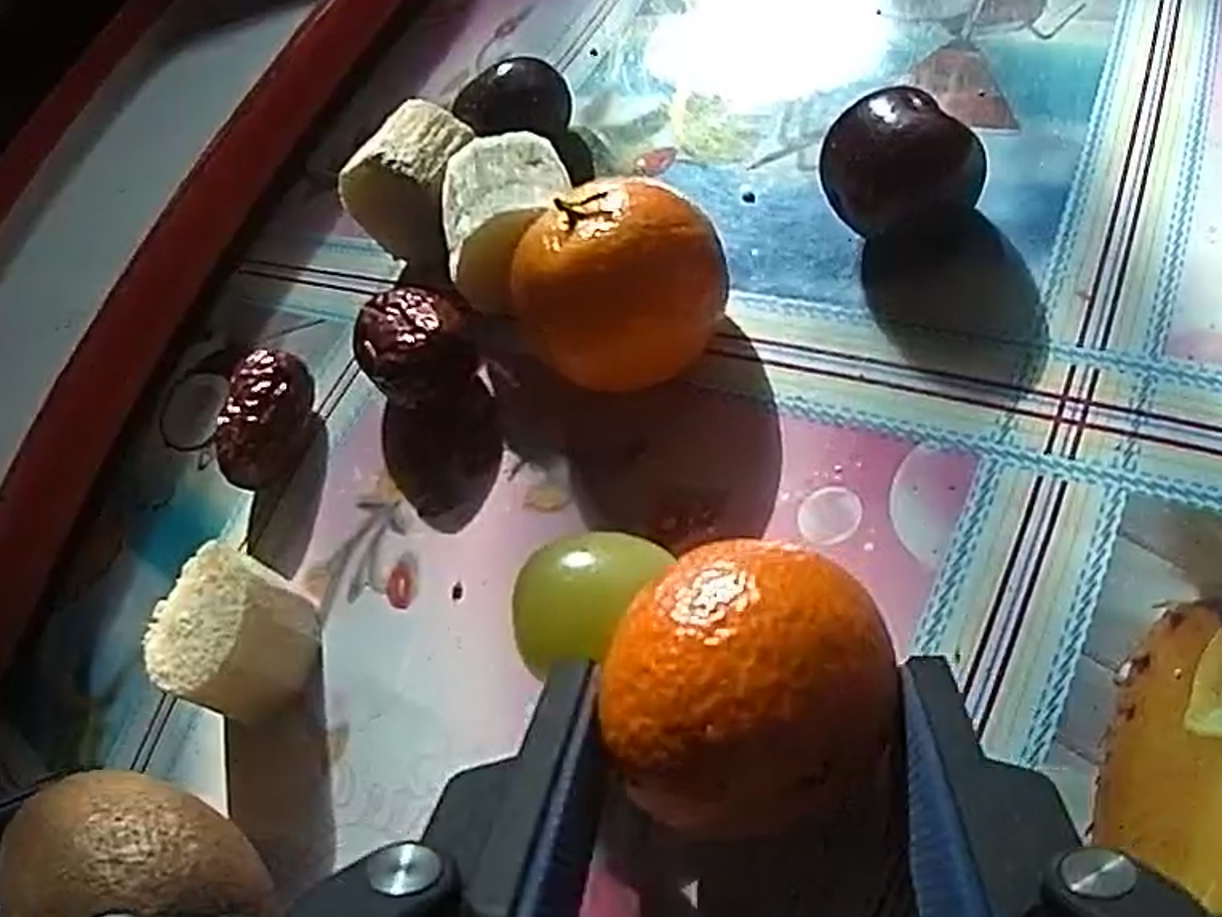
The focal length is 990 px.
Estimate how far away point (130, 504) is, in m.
0.20
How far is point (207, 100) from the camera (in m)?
0.31
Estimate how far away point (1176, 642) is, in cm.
11.8
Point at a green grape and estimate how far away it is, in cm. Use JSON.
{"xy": [581, 597], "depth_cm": 12.6}
